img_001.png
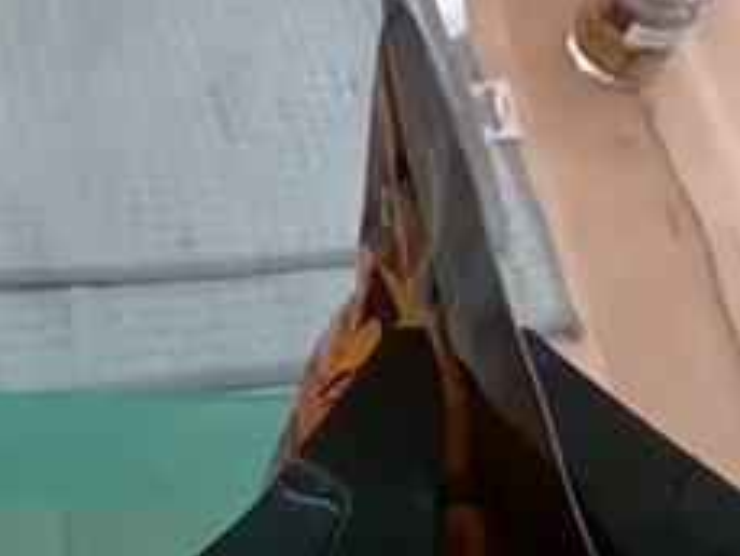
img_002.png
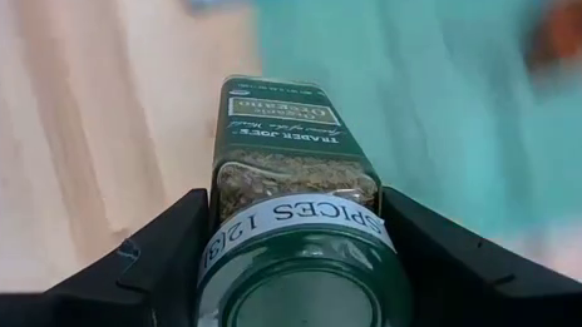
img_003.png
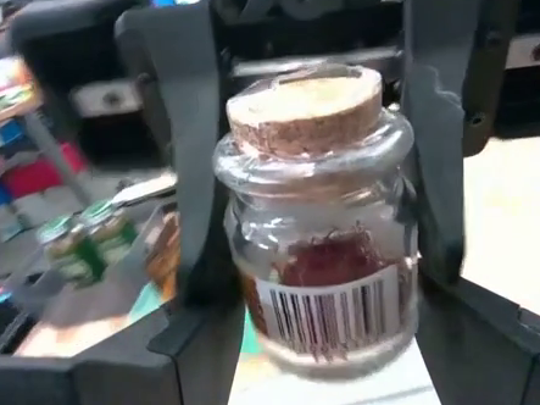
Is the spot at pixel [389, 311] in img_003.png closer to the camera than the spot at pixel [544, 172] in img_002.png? yep
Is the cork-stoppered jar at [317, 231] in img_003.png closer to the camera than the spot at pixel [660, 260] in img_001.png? yep
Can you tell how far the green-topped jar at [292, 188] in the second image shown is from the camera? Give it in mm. 88
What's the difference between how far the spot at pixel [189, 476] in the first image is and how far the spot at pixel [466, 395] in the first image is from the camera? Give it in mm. 209
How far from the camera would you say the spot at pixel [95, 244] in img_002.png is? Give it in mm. 281
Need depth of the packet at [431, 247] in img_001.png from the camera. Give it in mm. 107
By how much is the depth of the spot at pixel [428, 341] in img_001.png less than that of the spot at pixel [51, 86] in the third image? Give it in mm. 31
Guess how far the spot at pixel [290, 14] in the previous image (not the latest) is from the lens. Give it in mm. 284
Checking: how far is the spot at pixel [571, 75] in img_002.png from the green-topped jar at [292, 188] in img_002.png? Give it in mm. 319
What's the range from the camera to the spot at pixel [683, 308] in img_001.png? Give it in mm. 378
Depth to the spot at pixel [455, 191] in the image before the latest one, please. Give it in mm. 314
